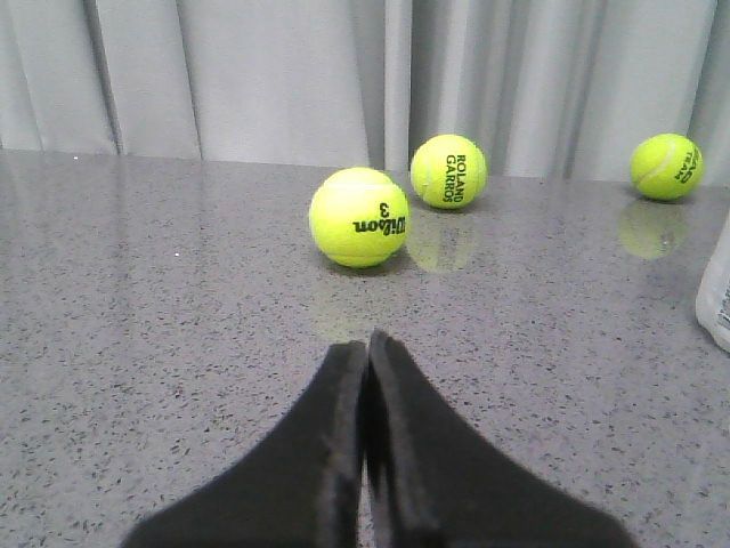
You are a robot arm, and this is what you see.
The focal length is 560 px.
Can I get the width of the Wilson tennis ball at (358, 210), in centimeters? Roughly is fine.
Approximately 6 centimeters.
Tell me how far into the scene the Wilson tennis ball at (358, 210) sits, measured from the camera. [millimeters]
Approximately 352 millimeters.
